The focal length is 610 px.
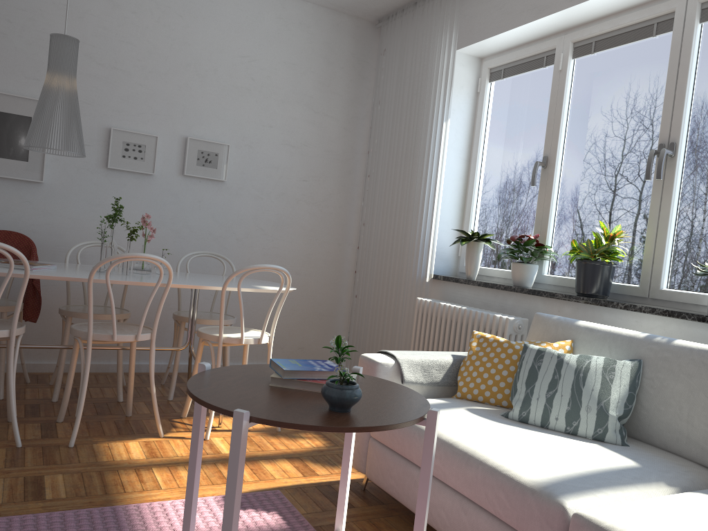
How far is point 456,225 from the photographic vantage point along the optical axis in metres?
4.26

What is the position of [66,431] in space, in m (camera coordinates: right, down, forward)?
(-1.42, 0.76, 3.02)

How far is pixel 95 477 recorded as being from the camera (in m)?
2.52

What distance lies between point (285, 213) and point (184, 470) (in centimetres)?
254

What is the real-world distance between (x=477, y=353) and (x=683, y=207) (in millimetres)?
1228

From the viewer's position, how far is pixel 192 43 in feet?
14.4

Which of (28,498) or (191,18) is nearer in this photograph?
(28,498)

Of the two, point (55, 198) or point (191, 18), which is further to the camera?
point (191, 18)

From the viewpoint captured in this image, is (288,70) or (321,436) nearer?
(321,436)

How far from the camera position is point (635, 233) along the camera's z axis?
310 centimetres

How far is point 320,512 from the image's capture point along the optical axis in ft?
7.92

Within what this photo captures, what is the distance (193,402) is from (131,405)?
50 centimetres

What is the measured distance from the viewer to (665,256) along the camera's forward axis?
291 centimetres

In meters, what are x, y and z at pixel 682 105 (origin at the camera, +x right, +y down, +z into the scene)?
(1.54, -0.80, 2.89)

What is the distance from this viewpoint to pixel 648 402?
2.23m

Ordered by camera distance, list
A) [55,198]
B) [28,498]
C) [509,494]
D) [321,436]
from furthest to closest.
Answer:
1. [55,198]
2. [321,436]
3. [28,498]
4. [509,494]

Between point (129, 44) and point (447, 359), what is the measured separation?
123 inches

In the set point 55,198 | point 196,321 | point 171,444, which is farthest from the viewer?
point 55,198

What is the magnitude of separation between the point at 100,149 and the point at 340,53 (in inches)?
79.2

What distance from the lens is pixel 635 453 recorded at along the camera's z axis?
6.77ft

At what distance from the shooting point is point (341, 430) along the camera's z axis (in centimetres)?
128

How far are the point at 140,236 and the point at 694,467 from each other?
142 inches

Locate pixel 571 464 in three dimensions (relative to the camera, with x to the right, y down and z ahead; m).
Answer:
(0.67, 0.58, 1.89)
